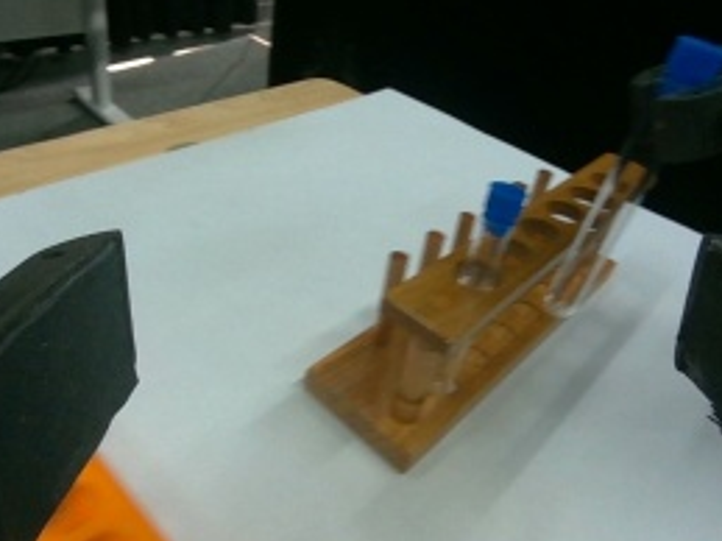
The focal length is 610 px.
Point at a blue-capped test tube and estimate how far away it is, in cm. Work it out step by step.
Position in the image: (505, 193)
Edges: (474, 285), (514, 184)
Size in the image = √((514 - 474)² + (285 - 184)²) = 109 px
Real size ≈ 4.6 cm
Distance = focal length · real size / size in the image = 610 · 4.6 / 109 = 25.7 cm
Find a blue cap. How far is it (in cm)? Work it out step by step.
Position in the image: (698, 59)
Edges: (668, 63), (716, 75)
Size in the image = √((716 - 668)² + (75 - 63)²) = 49 px
Real size ≈ 1.5 cm
Distance = focal length · real size / size in the image = 610 · 1.5 / 49 = 18.7 cm
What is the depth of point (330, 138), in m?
0.553
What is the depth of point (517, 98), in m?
1.136
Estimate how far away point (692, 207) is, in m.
0.891
